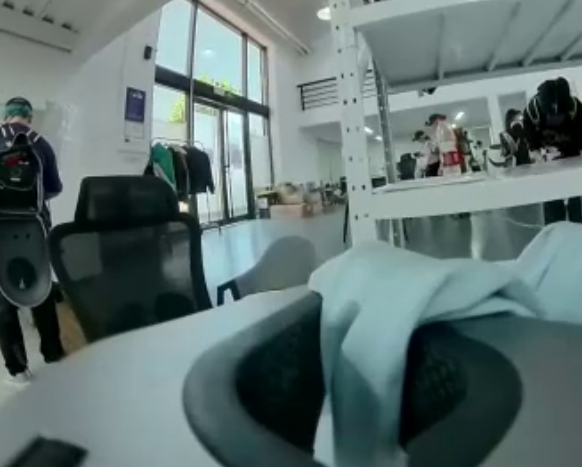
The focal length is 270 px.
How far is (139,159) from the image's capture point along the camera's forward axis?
131.72 inches

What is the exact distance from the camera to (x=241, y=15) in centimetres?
440.9

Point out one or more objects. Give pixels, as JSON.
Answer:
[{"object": "cloth", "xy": [388, 378]}, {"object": "backpack", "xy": [16, 237]}]

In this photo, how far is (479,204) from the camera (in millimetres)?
417

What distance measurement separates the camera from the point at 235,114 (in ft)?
17.147

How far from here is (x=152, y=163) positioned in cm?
347.4

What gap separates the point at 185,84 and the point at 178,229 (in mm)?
4077

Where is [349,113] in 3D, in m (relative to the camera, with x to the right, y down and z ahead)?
(0.116, -0.239, 0.492)

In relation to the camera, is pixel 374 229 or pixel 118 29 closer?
pixel 374 229

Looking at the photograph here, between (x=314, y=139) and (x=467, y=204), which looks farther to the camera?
(x=314, y=139)

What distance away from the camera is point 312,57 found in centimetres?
580.4

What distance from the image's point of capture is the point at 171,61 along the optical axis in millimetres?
3632

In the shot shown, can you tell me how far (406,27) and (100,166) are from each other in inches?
138.12

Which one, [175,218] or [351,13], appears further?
[175,218]

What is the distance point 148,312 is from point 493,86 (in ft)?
20.320

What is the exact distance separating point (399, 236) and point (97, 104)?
3512 millimetres

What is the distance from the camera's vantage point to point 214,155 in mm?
4829

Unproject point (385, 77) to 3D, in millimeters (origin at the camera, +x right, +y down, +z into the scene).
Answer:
(351, -578, 847)
